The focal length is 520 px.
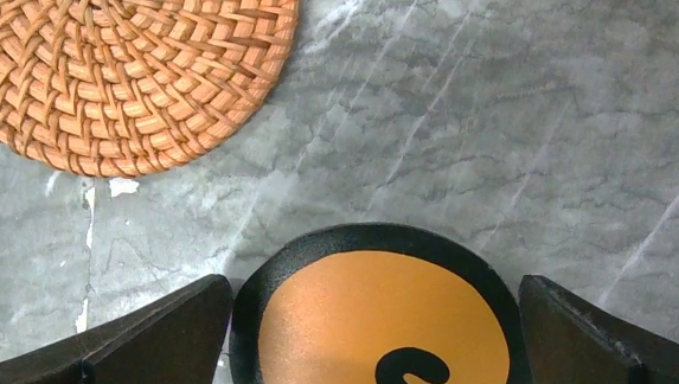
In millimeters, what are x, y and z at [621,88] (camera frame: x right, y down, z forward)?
(79, -29, 138)

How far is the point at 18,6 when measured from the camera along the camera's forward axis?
0.495 feet

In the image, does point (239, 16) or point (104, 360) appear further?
point (239, 16)

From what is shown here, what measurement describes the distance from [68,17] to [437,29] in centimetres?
10.0

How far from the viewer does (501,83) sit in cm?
14.2

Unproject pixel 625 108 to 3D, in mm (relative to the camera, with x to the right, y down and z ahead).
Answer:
(81, -24, 139)

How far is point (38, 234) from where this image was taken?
0.531ft

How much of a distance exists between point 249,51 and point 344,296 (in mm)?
73

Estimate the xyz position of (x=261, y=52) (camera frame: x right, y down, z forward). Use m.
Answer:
(-0.021, -0.037, 0.144)

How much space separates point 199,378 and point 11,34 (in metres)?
0.107

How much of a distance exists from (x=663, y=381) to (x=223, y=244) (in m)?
0.120

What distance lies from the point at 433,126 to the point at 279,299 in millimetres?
68

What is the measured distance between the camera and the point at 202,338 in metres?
0.131

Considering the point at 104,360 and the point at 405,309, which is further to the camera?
the point at 405,309

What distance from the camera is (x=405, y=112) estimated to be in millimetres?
146

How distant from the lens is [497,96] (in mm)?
142

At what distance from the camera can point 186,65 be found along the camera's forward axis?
146mm

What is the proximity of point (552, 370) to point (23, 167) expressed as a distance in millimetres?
157

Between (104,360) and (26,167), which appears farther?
(26,167)

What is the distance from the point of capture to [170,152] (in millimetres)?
149

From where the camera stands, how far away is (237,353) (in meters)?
0.157
